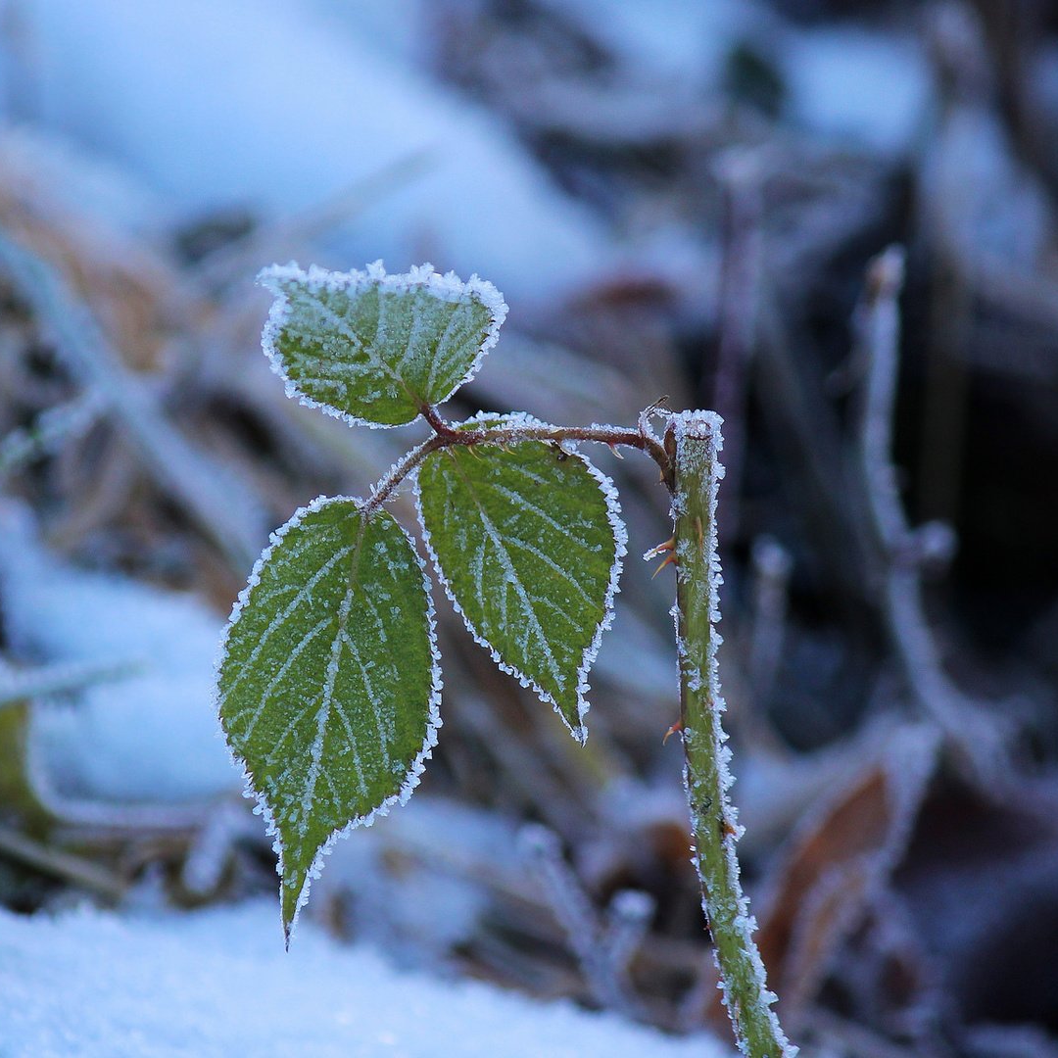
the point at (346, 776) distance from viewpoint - 19.1 centimetres
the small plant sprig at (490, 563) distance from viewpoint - 19.3 centimetres
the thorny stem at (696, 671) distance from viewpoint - 19.2 centimetres
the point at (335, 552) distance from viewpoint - 19.7 centimetres
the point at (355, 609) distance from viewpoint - 19.5 centimetres
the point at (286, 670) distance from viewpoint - 19.4 centimetres
